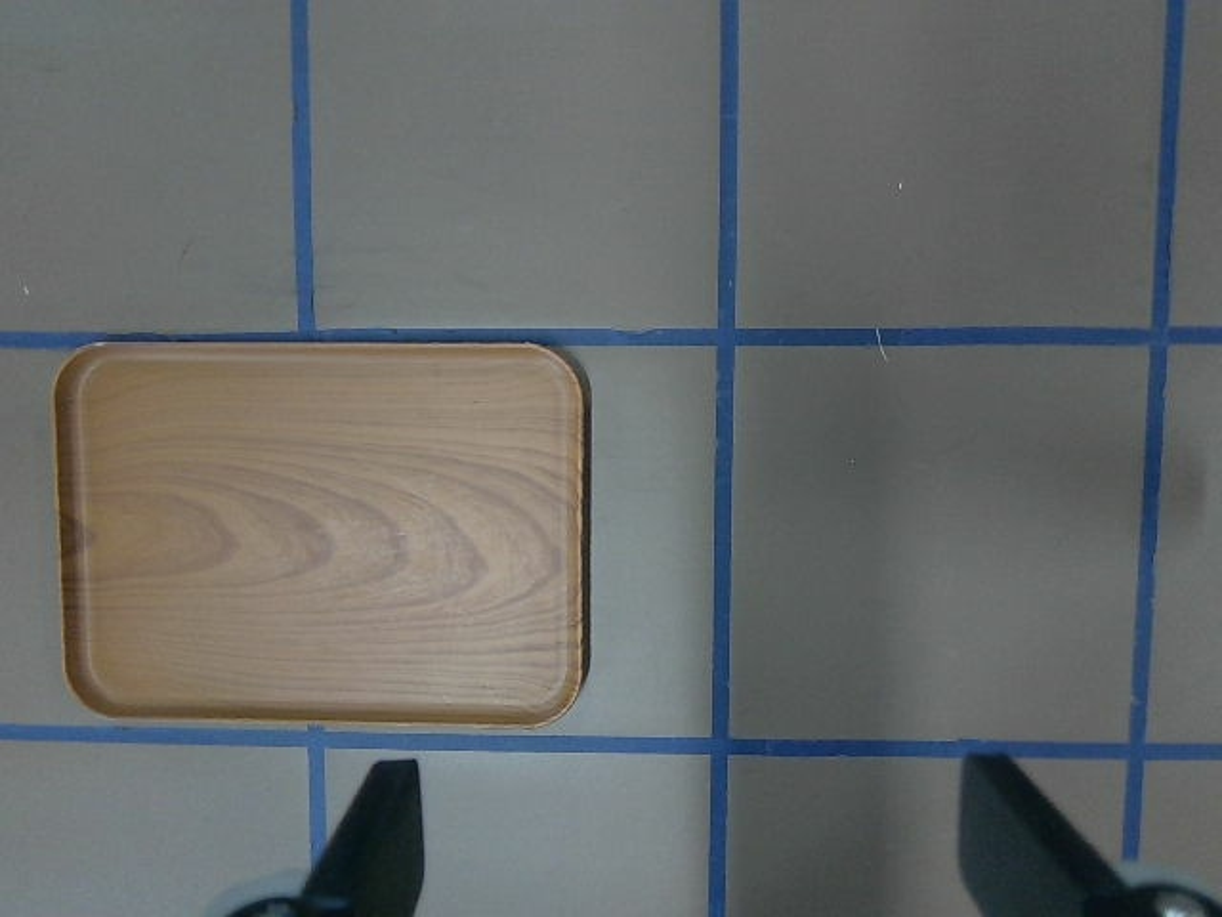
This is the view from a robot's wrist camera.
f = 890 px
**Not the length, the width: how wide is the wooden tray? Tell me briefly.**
I'd estimate 310 millimeters.

